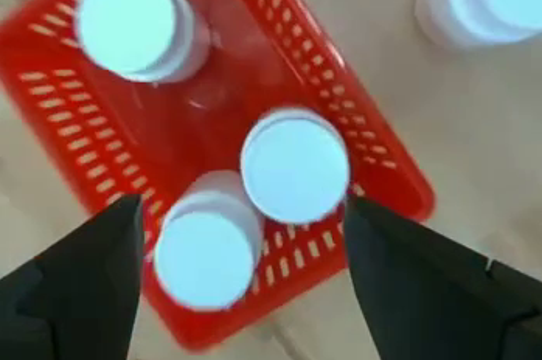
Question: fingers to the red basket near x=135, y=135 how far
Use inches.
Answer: 6

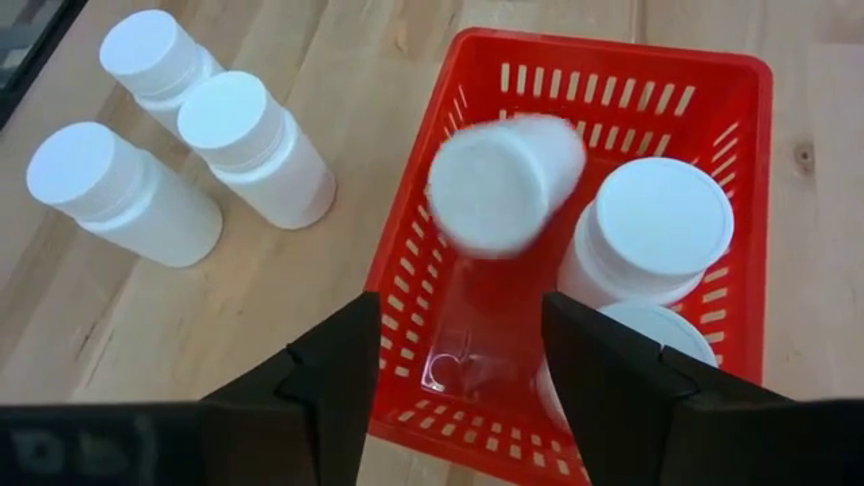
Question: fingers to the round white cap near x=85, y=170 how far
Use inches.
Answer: 6

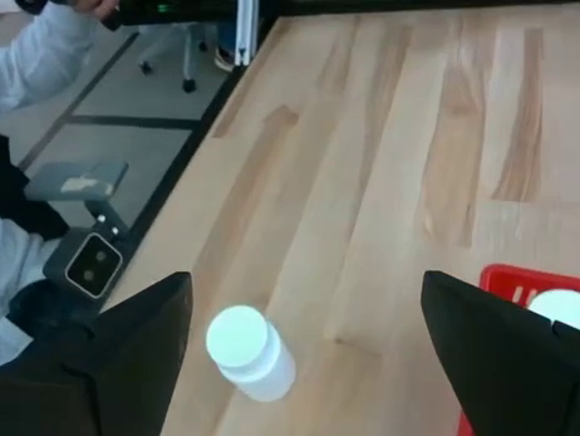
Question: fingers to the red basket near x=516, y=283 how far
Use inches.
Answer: 7

